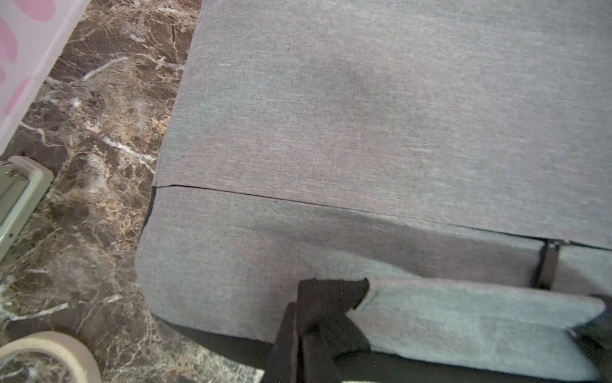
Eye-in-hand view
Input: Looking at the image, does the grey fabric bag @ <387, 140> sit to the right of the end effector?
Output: yes
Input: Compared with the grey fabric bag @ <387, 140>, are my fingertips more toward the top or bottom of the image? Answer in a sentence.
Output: The fingertips are nearer the bottom of the image than the grey fabric bag @ <387, 140>.
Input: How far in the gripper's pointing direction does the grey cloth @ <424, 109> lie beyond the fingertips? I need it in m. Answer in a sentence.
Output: To be level with the grey cloth @ <424, 109>, the gripper must still advance 0.068 metres.
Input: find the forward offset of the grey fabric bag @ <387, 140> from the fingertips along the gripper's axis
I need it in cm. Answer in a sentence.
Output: The axial distance from the jaws to the grey fabric bag @ <387, 140> is 5.8 centimetres.
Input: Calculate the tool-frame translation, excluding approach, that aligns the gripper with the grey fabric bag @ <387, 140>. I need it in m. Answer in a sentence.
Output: The in-plane displacement from the gripper axis to the grey fabric bag @ <387, 140> amounts to 0.050 metres right and 0.057 metres up.
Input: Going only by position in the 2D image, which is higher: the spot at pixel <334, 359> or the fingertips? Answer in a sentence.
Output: In the 2D image, the fingertips appear higher than the spot at pixel <334, 359>.
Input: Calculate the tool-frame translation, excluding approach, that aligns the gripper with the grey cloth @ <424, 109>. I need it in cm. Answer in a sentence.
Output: In gripper coordinates, pointing the fingers straight at the grey cloth @ <424, 109> calls for a shift of 7.2 centimetres right and 7.1 centimetres up.
